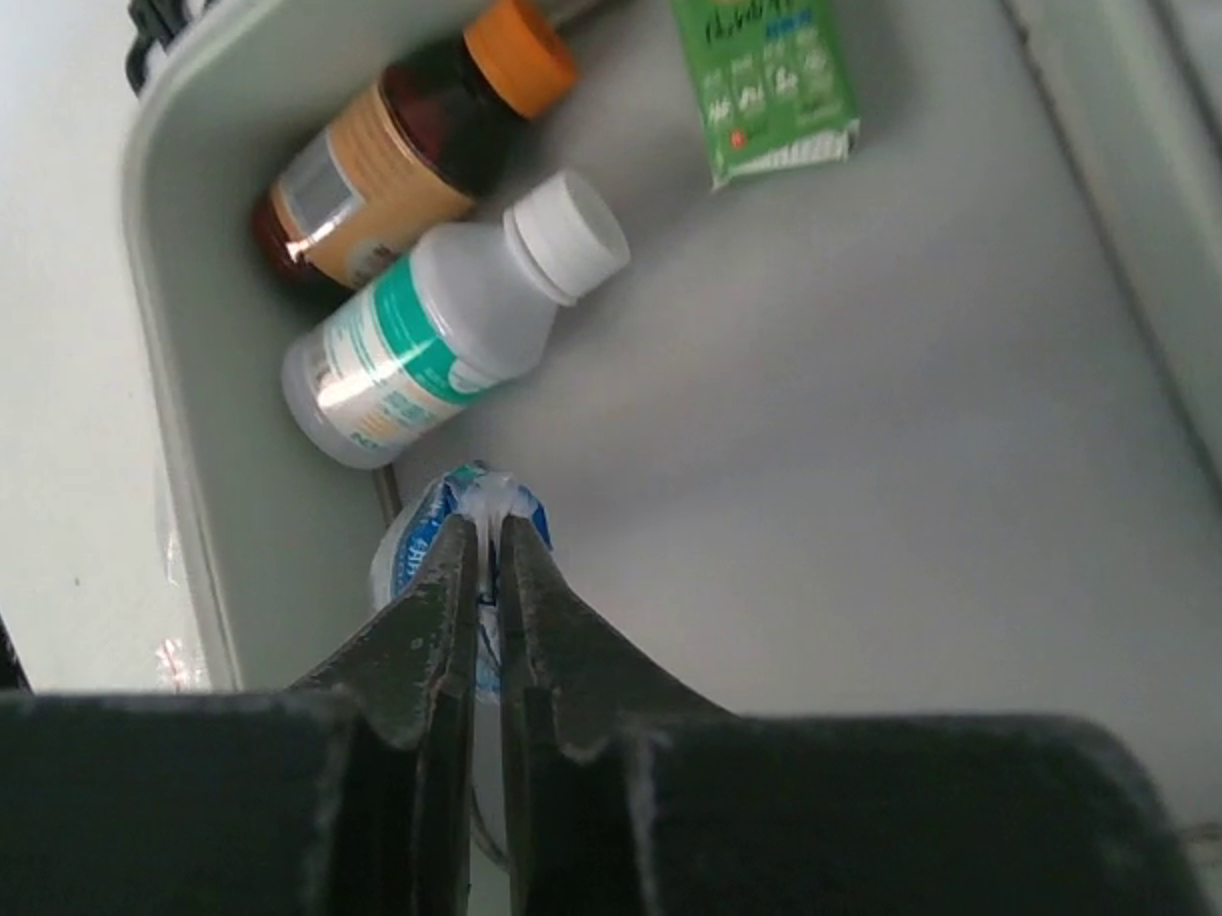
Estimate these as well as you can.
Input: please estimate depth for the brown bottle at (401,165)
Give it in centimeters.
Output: Approx. 22.8 centimeters
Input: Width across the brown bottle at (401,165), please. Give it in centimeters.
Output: Approx. 4.1 centimeters
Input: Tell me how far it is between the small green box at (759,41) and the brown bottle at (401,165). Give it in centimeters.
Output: Approx. 9.3 centimeters
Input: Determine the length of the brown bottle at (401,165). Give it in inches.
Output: Approx. 4.0 inches
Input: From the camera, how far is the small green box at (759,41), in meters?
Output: Approx. 0.194 meters
